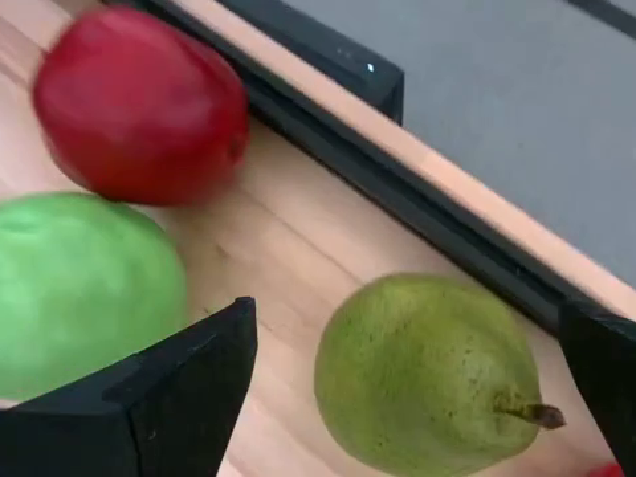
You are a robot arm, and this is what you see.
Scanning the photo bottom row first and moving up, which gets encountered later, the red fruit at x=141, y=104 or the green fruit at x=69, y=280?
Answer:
the red fruit
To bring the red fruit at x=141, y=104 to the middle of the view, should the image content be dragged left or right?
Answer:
right
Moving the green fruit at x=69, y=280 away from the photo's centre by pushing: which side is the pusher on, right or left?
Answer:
right
